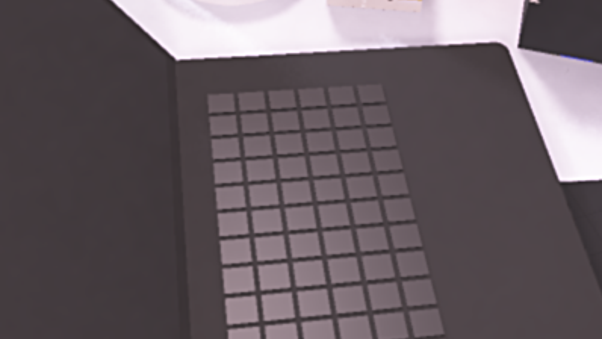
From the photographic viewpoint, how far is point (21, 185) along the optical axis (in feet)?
1.51

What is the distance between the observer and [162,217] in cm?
55.7

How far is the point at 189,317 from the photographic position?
53.6 centimetres

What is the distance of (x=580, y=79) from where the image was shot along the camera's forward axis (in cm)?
68.1

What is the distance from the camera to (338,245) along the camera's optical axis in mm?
567

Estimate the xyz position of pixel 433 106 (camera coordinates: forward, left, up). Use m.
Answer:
(0.642, -0.084, 0.040)

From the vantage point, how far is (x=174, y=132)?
0.62 m

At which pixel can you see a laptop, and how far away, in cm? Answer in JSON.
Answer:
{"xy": [180, 258], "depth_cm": 55.5}

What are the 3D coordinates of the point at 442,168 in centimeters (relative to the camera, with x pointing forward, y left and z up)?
(60.8, -8.5, 0.0)

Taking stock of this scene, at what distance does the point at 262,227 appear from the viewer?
0.57 metres

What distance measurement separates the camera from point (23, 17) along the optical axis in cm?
52.5
